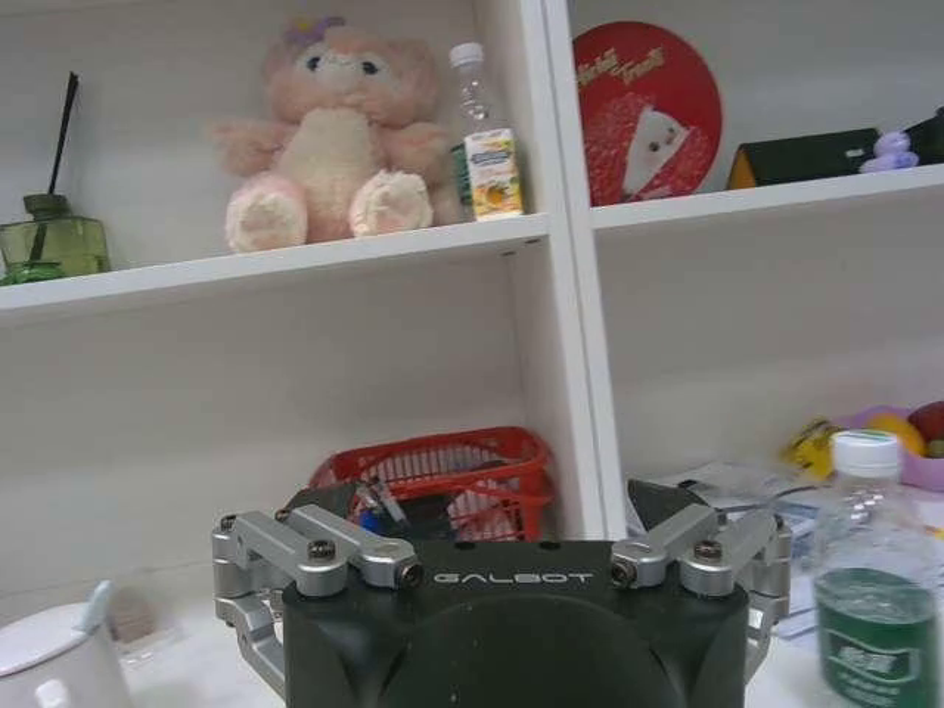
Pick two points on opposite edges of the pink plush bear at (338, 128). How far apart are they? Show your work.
Actual span ≈ 22.3 cm
Edges: (222, 145), (429, 116)
Span in pixels = √((429 - 222)² + (145 - 116)²) = 209 px
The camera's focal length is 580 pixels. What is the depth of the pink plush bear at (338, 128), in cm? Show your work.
Distance = focal length · actual span / span in pixels = 580 · 22.3 / 209 = 61.9 cm
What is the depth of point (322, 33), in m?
0.605
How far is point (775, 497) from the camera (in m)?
0.605
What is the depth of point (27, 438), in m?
0.691
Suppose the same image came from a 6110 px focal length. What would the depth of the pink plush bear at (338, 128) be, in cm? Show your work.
Distance = focal length · actual span / span in pixels = 6110 · 22.3 / 209 = 651.9 cm
